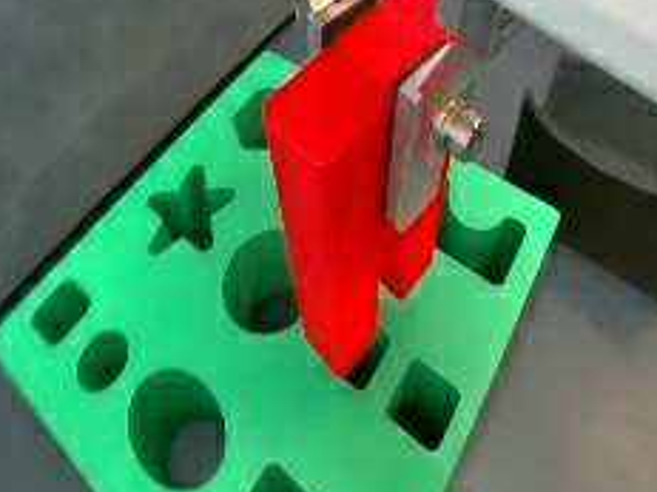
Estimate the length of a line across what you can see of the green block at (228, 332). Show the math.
Real size ≈ 23.4 cm
Opposite edges: (74, 247), (457, 459)
Size in pixels = √((457 - 74)² + (459 - 247)²) = 438 px
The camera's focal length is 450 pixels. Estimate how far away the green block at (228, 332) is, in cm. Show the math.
Depth = focal length · real size / size in pixels = 450 · 23.4 / 438 = 24.0 cm
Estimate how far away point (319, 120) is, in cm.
11.4
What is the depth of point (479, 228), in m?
0.253
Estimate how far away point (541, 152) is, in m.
0.276
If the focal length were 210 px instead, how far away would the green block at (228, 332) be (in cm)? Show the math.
Depth = focal length · real size / size in pixels = 210 · 23.4 / 438 = 11.2 cm
